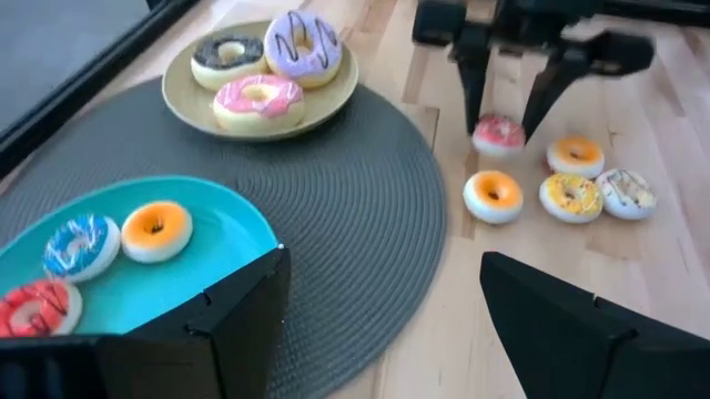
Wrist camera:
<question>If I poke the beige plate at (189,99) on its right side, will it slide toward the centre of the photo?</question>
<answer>no</answer>
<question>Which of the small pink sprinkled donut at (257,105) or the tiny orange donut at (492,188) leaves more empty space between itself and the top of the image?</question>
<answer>the tiny orange donut</answer>
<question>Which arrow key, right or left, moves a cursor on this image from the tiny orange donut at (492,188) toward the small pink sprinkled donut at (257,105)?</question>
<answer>left</answer>
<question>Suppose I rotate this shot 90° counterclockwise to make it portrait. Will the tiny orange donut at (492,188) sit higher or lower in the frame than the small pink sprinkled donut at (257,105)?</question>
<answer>higher</answer>
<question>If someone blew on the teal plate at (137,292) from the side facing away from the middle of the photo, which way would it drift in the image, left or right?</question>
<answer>right</answer>
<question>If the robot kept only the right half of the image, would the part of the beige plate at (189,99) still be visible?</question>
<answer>no</answer>
